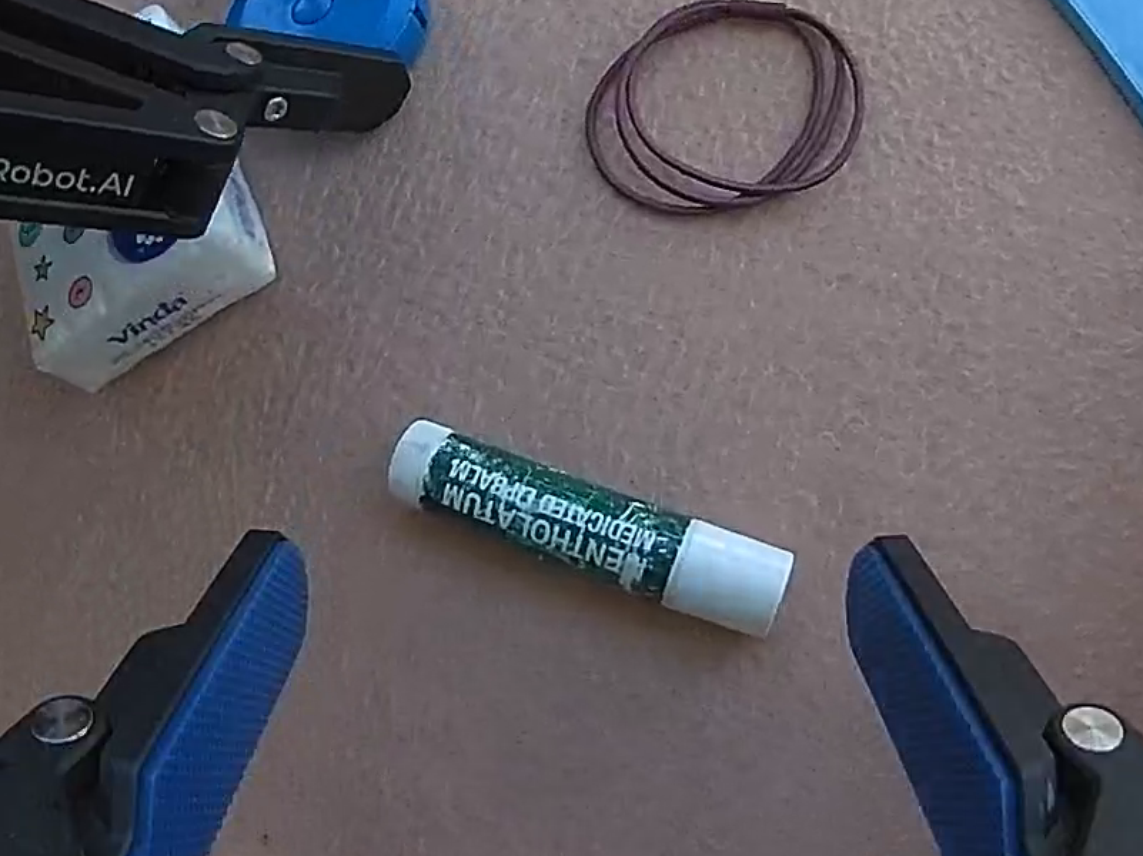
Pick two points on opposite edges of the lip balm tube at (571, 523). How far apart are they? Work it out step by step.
Physical size ≈ 7.1 cm
Edge pixels: (389, 458), (782, 600)
Size in pixels = √((782 - 389)² + (600 - 458)²) = 418 px
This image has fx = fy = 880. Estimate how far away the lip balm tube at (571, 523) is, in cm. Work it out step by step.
Distance from the camera = focal length × physical size / size in pixels = 880 × 7.1 / 418 = 14.9 cm
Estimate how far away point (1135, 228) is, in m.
0.15
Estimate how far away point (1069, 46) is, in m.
0.17
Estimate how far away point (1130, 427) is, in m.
0.14
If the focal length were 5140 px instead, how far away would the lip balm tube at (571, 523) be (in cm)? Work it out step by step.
Distance from the camera = focal length × physical size / size in pixels = 5140 × 7.1 / 418 = 87.3 cm
